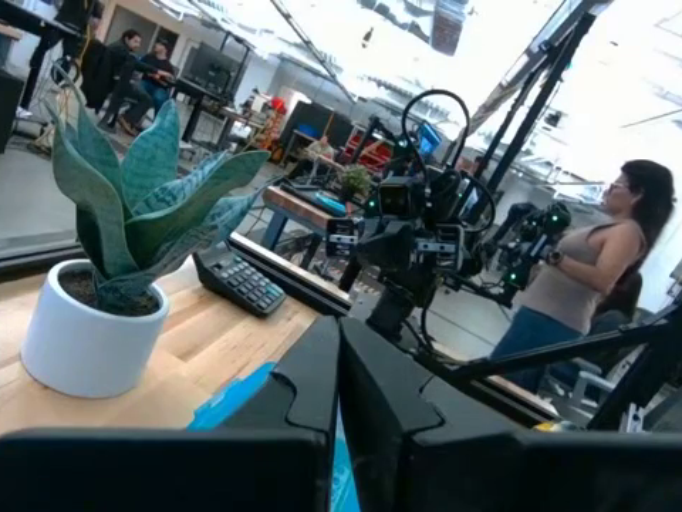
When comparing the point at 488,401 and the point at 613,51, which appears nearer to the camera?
the point at 488,401

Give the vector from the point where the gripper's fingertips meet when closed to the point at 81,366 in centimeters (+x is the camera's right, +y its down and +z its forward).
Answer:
(-19.1, 6.1, 21.1)

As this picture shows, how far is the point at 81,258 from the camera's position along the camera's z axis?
49.8 centimetres

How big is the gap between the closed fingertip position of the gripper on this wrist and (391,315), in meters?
0.65

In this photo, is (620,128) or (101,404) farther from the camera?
(620,128)

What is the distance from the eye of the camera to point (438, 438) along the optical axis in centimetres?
5.6

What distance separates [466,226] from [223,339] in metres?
0.34

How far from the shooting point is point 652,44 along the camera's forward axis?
161.47 inches

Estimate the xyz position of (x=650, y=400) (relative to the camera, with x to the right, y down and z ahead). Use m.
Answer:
(0.445, 0.209, 0.696)

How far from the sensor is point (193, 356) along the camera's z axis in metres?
0.46

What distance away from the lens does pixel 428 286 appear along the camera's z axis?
72.4 centimetres

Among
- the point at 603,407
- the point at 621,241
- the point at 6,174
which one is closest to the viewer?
the point at 603,407

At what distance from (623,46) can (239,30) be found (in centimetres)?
359.6

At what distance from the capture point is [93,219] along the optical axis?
0.989ft

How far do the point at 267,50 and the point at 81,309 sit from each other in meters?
5.11

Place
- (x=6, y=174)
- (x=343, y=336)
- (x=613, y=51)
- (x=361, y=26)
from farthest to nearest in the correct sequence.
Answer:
(x=361, y=26) → (x=613, y=51) → (x=6, y=174) → (x=343, y=336)

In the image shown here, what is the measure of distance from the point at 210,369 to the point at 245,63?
15.538 feet

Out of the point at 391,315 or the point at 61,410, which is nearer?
the point at 61,410

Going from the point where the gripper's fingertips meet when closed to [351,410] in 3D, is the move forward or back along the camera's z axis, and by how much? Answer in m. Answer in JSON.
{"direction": "back", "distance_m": 0.022}

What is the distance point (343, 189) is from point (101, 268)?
1.96 metres

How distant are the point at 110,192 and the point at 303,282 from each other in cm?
56.3

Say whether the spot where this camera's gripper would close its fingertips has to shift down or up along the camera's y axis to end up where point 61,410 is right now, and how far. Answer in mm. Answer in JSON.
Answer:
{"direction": "down", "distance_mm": 90}

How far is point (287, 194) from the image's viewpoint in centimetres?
181.7

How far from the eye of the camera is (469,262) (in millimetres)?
593

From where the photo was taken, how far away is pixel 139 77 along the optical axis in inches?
158.71

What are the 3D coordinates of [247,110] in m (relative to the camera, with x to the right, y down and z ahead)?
(-0.950, -1.477, 4.621)

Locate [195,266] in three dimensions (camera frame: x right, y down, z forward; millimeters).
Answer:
(-220, 16, 680)
